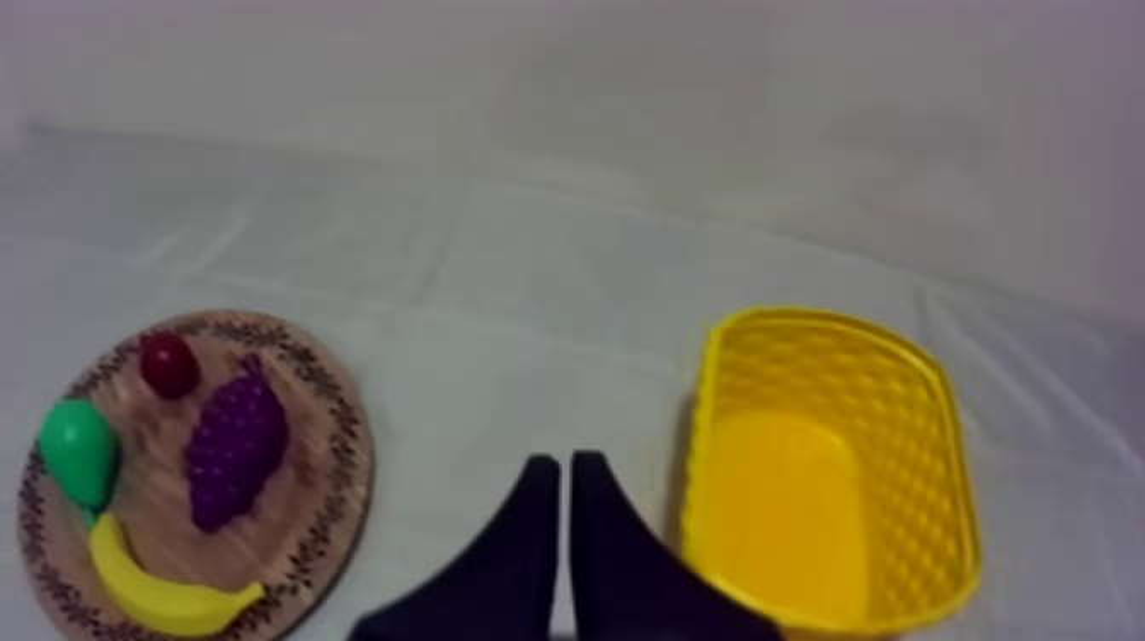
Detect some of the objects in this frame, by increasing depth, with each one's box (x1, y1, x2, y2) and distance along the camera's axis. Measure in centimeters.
- yellow toy banana: [89, 513, 264, 636]; 31.4 cm
- green toy fruit: [37, 401, 118, 511]; 36.2 cm
- purple toy grapes: [184, 355, 288, 532]; 38.8 cm
- brown round plate: [19, 310, 373, 641]; 39.8 cm
- red toy fruit: [140, 332, 199, 401]; 43.2 cm
- yellow plastic basket: [682, 309, 981, 636]; 45.8 cm

